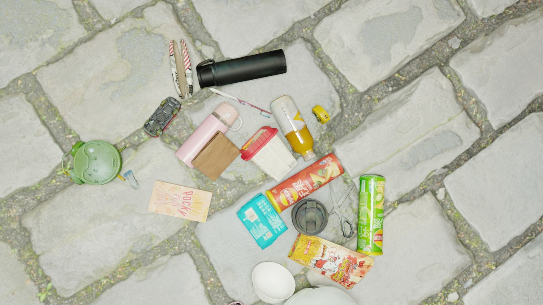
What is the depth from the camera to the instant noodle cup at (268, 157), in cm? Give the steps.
Edge pixels: (251, 136), (288, 173)
Real size across the line of sight ~ 13.9 cm
Apparent size = sqrt((288 - 251)**2 + (173 - 136)**2) = 52 px
Focal length ~ 390 px
Distance = focal length * real size / apparent size = 390 * 13.9 / 52 = 104.2 cm
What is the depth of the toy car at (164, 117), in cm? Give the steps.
Edge pixels: (176, 99), (148, 135)
Real size across the line of sight ~ 12.2 cm
Apparent size = sqrt((176 - 148)**2 + (135 - 99)**2) = 46 px
Distance = focal length * real size / apparent size = 390 * 12.2 / 46 = 103.4 cm
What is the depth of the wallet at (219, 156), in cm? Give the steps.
Edge pixels: (230, 140), (201, 172)
Real size across the line of sight ~ 11.5 cm
Apparent size = sqrt((230 - 201)**2 + (172 - 140)**2) = 43 px
Distance = focal length * real size / apparent size = 390 * 11.5 / 43 = 104.3 cm
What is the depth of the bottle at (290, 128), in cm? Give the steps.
Edge pixels: (277, 98), (311, 158)
Real size across the line of sight ~ 19.1 cm
Apparent size = sqrt((311 - 277)**2 + (158 - 98)**2) = 69 px
Distance = focal length * real size / apparent size = 390 * 19.1 / 69 = 108.0 cm
